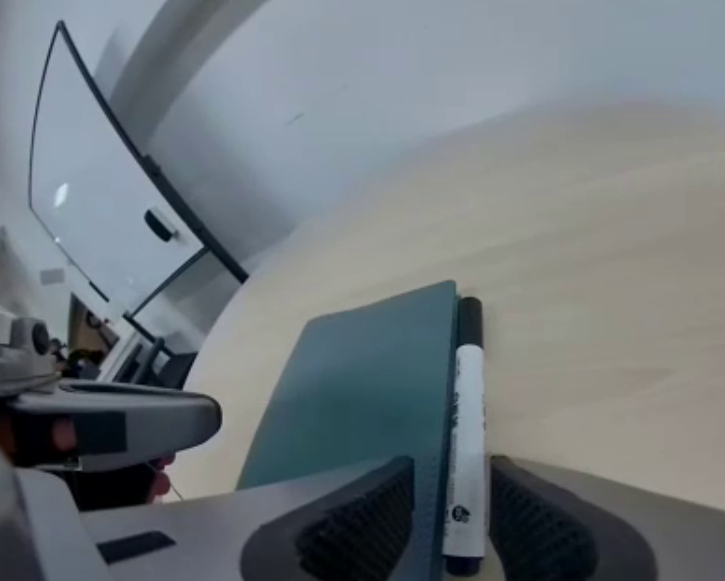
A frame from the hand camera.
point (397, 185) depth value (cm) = 54.5
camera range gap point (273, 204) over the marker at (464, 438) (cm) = 104.5
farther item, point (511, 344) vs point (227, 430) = point (227, 430)
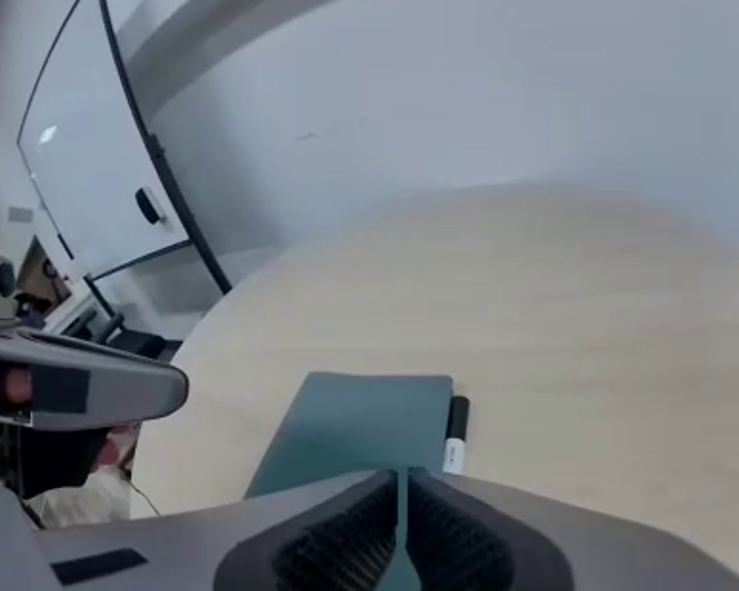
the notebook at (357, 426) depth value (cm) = 23.9
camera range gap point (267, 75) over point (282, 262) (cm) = 11.9
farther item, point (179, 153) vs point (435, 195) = point (179, 153)
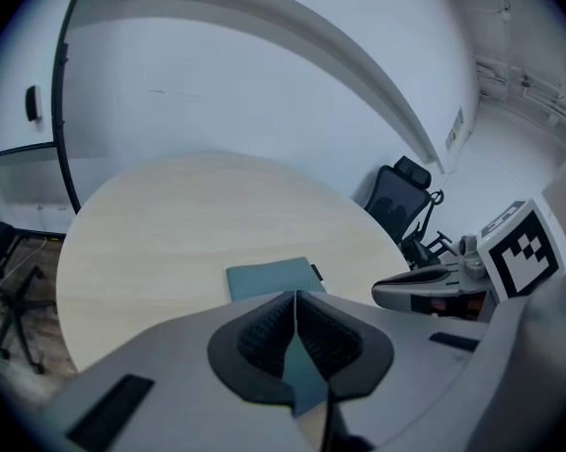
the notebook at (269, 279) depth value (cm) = 25.7
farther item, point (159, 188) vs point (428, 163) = point (428, 163)
